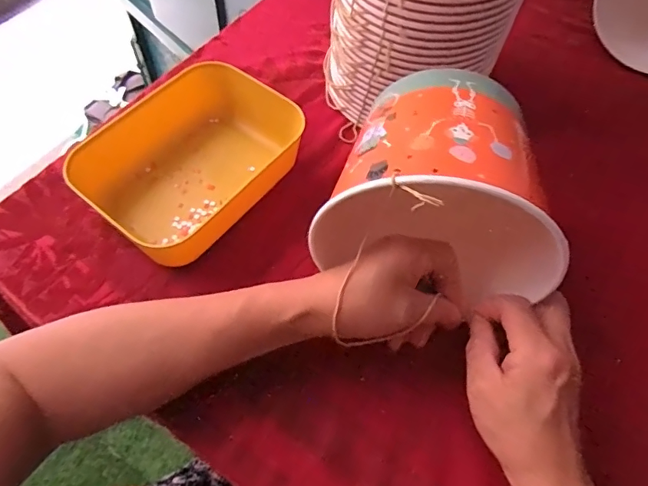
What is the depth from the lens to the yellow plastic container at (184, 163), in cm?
42.3
